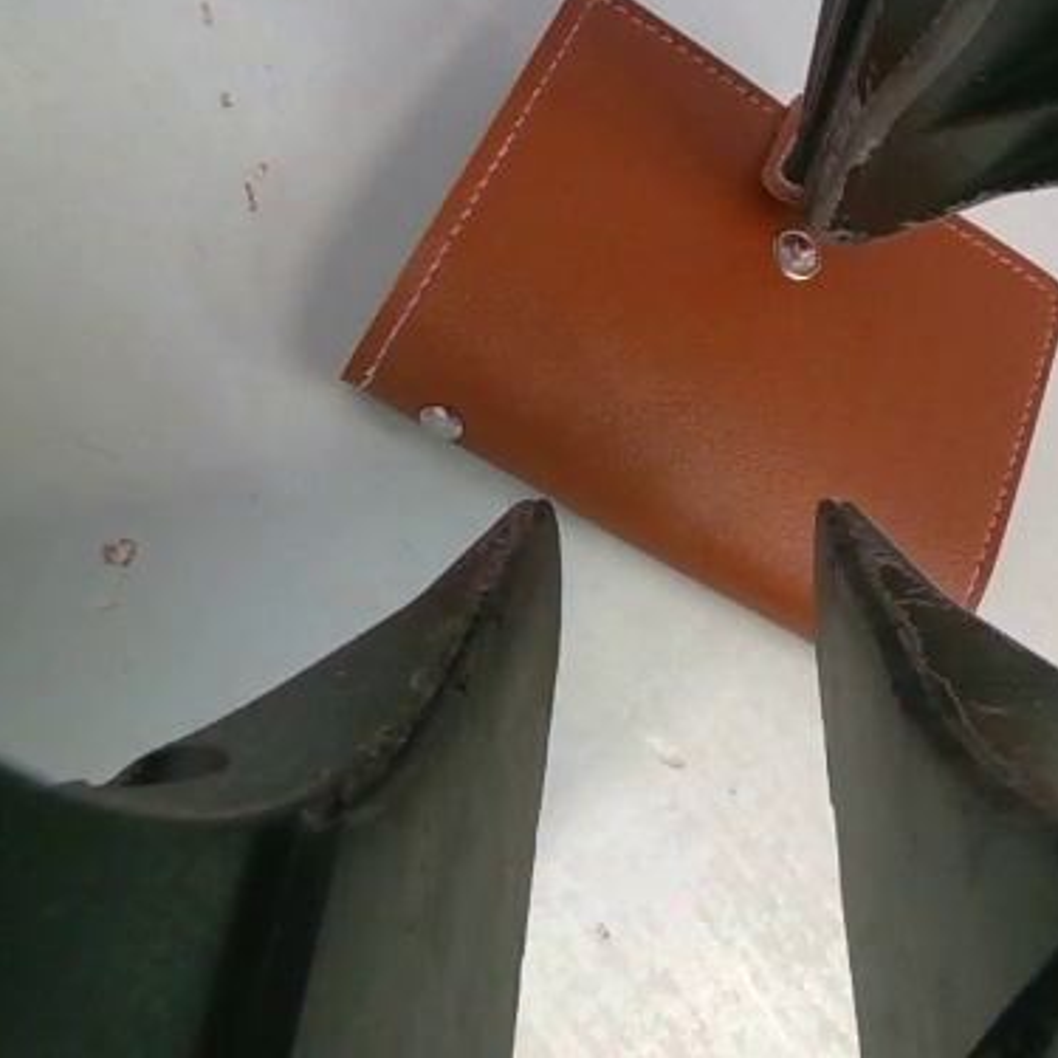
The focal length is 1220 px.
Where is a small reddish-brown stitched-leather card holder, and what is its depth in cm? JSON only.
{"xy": [703, 393], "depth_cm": 18.9}
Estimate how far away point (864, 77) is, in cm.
15.2
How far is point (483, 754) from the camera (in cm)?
9.1
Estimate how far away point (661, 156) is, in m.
0.193
